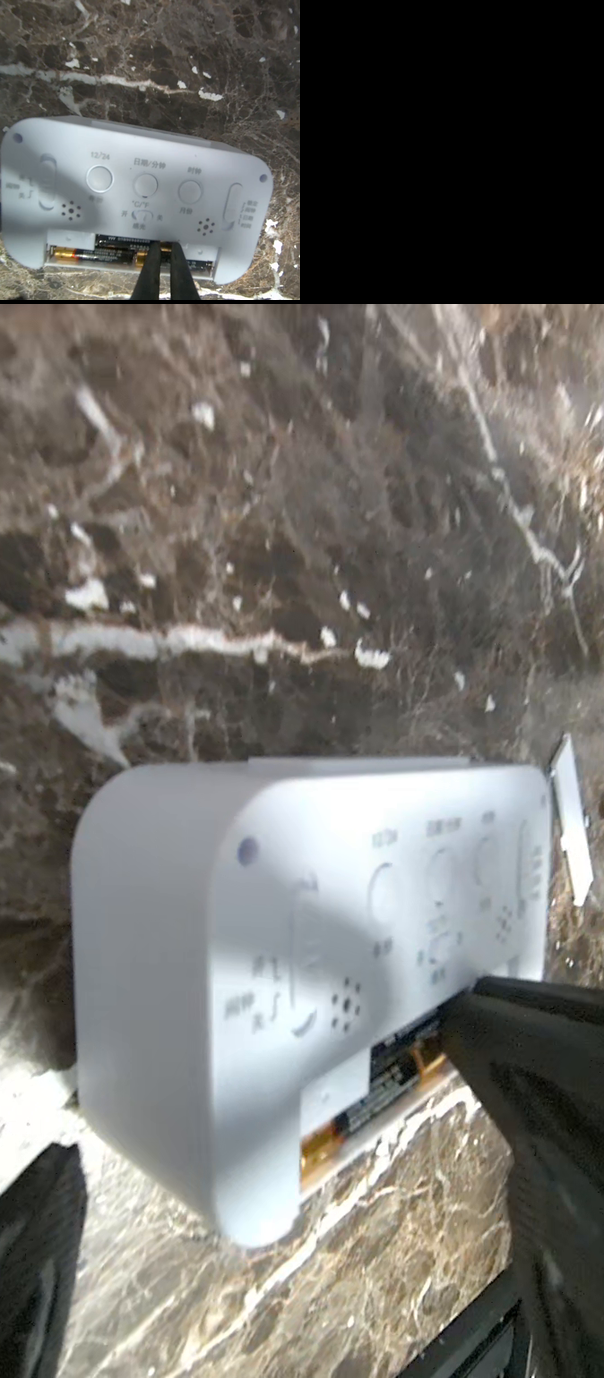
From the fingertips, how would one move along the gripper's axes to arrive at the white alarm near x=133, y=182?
0.015 m to the left; 0.039 m up; 0.005 m forward.

